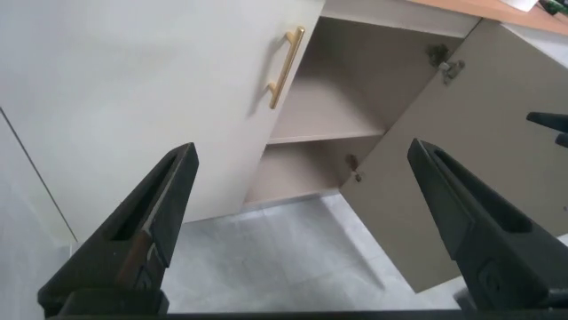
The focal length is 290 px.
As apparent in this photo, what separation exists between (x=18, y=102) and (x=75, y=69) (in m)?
0.079

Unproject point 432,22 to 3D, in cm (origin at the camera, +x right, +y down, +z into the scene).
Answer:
(26.1, -24.6, 50.1)

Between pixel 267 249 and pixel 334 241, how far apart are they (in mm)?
249

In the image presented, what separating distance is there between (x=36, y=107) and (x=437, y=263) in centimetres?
91.0

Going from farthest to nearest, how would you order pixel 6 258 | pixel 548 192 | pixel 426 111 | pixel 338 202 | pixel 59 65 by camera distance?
pixel 338 202 > pixel 426 111 > pixel 548 192 > pixel 6 258 > pixel 59 65

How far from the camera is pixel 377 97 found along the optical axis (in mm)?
828

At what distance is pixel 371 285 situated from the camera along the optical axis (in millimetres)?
968

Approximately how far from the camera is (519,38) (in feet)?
1.702

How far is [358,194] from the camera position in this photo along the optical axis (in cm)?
94.8

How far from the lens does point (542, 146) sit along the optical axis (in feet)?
1.768

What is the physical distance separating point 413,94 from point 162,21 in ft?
2.003

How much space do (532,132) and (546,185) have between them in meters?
0.109

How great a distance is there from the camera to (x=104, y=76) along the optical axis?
342 mm

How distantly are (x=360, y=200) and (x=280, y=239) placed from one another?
29.8cm

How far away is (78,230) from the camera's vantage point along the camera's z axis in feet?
2.023

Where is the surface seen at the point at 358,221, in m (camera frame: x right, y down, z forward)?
(0.289, 0.224, 1.108)

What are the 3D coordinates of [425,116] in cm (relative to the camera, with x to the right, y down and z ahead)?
(34.6, -11.6, 70.1)

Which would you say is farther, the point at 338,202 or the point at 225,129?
the point at 338,202

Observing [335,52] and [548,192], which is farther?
[335,52]

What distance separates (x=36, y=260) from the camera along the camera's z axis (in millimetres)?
502

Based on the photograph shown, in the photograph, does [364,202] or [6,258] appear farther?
[364,202]

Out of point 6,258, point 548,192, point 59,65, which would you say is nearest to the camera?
point 59,65

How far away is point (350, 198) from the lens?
979mm
